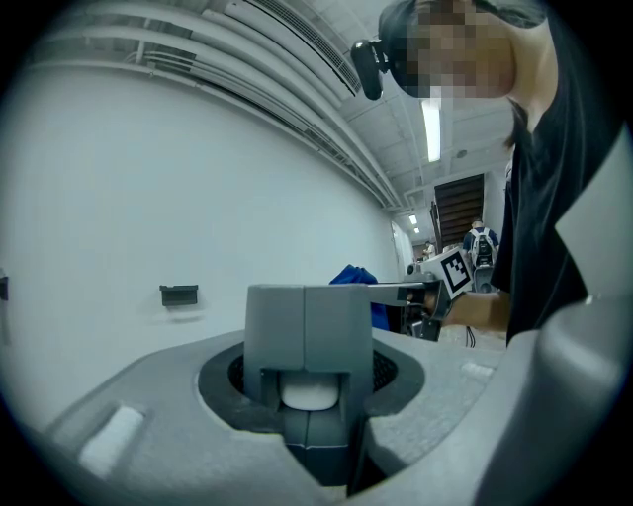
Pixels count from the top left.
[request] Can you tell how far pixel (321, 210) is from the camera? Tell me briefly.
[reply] Roughly 1.53 metres from the viewpoint.
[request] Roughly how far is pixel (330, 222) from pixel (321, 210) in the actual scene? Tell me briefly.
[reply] It's about 0.18 metres.
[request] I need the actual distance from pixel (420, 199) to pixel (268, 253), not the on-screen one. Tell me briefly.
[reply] I get 3.98 metres.
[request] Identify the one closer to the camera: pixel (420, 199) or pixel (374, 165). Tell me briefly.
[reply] The nearer one is pixel (374, 165).
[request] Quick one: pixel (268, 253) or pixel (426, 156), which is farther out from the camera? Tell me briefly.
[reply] My answer is pixel (426, 156).
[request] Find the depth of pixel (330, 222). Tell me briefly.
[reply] That's 1.61 metres.
